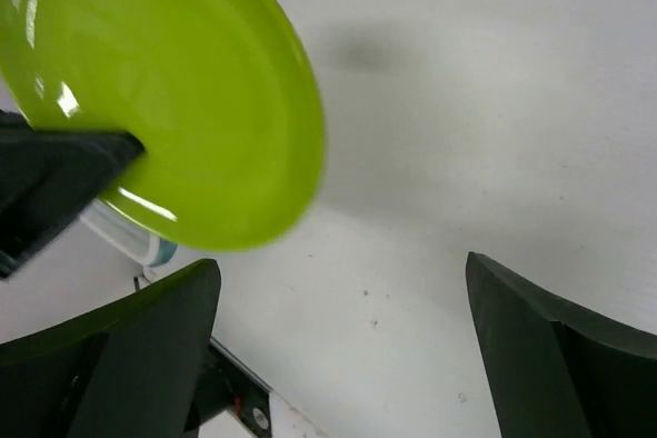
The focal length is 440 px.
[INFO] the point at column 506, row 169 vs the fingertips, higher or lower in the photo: higher
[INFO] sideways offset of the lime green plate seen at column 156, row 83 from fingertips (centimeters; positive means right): -8
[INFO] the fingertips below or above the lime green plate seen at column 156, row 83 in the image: below
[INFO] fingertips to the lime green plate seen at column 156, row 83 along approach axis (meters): 0.08
